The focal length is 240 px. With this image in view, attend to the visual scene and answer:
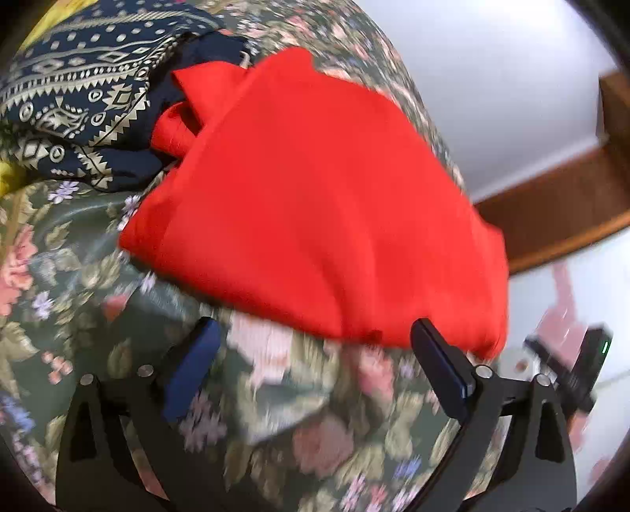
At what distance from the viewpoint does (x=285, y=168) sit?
13.1cm

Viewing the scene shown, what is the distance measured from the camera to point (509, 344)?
835 millimetres

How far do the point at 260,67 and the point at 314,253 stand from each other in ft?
0.478

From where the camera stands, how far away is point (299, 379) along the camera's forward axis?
4.12 inches

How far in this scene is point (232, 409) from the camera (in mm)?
83

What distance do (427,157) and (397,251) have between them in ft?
0.409

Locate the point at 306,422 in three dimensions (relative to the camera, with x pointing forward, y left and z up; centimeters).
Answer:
(9.3, 0.4, -7.9)

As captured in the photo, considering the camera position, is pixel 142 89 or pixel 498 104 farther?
pixel 498 104

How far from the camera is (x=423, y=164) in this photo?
20.6 cm

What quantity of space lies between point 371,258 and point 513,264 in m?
1.364

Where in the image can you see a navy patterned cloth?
(78, 101)

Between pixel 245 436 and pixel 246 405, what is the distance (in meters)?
0.015

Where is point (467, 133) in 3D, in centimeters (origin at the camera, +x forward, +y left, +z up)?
(138.9, -114.4, 90.0)

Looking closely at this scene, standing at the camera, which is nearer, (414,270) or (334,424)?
(334,424)

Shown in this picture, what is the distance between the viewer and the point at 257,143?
124 millimetres

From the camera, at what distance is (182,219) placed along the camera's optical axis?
0.295 feet

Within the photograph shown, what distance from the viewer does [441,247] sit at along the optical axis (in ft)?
0.624

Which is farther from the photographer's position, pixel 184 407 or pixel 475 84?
pixel 475 84
